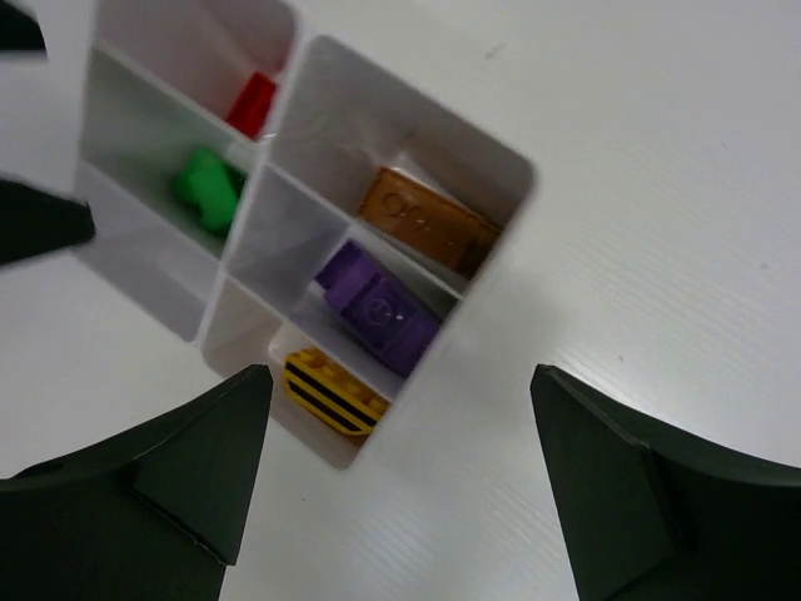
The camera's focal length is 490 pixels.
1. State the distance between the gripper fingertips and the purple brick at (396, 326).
9.5 centimetres.
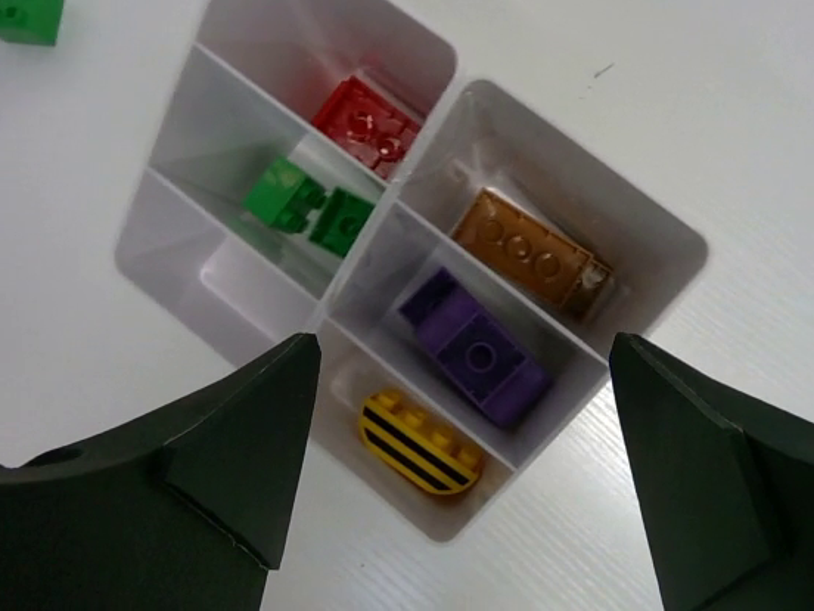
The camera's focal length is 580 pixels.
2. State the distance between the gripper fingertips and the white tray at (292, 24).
17.7 centimetres.
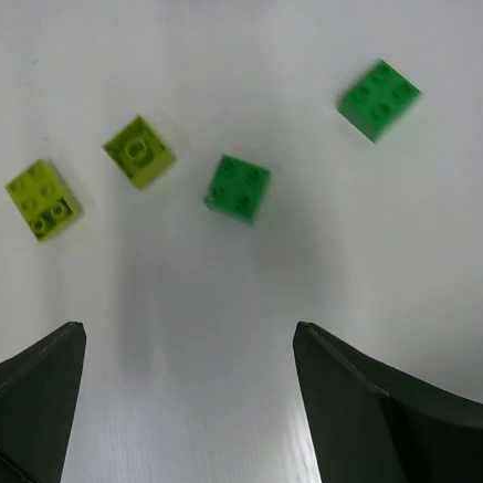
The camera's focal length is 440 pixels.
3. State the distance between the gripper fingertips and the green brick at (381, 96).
19.1 centimetres.
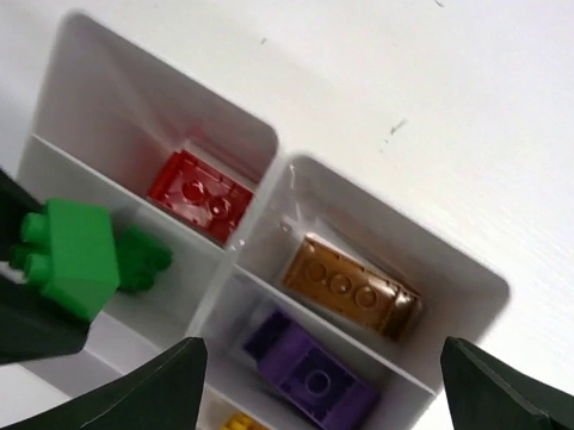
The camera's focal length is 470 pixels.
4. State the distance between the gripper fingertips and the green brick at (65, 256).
8.3 centimetres.
